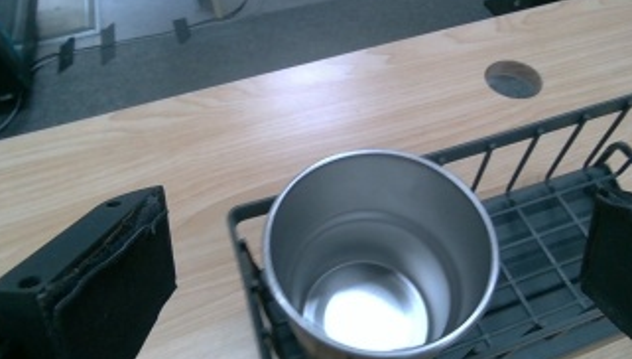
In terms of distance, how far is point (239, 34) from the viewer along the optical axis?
57.86 inches

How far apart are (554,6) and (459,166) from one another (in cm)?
24.4

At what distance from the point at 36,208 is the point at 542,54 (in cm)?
44.3

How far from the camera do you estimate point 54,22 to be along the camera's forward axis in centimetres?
155.5

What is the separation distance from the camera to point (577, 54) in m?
0.39

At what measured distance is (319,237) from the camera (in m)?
0.18

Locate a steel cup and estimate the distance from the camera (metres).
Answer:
(379,255), 0.196 metres

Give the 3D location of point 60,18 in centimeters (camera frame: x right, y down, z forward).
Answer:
(-90.7, -56.9, 156.9)

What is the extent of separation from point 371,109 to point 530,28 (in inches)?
7.69

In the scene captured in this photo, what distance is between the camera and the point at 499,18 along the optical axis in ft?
1.40

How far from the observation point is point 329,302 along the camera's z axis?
0.19m

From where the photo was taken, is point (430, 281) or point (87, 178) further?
point (87, 178)

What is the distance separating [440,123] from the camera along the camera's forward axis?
349 mm

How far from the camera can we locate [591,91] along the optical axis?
0.36m

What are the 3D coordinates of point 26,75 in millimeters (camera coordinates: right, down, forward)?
(-853, -304, 1302)

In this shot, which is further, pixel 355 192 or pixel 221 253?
pixel 221 253

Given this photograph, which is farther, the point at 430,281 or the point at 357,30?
the point at 357,30
